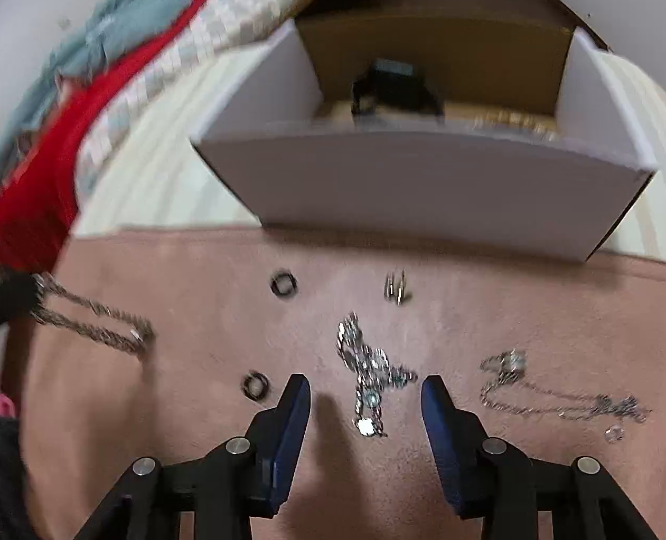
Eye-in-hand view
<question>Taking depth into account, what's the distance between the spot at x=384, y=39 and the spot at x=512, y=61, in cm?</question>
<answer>8 centimetres</answer>
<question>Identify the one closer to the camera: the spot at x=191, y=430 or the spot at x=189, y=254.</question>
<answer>the spot at x=191, y=430</answer>
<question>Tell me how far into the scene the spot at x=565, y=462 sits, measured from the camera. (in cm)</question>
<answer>9 centimetres</answer>
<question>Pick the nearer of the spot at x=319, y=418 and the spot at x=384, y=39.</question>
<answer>the spot at x=319, y=418</answer>
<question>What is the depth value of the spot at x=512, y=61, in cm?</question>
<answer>15 centimetres</answer>
